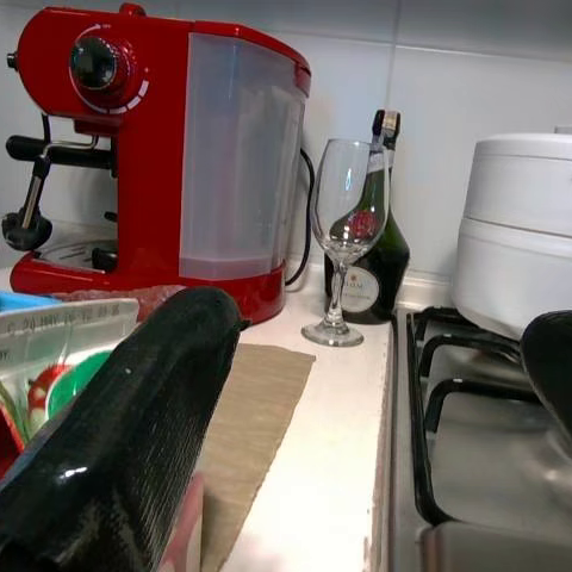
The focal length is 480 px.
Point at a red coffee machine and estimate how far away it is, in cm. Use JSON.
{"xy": [198, 101], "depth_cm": 41.8}
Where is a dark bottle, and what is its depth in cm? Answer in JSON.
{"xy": [375, 274], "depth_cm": 52.4}
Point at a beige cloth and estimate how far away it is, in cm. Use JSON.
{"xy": [265, 386], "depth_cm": 35.7}
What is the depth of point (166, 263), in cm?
44.7
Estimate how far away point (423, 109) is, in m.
0.605
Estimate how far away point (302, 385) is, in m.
0.370
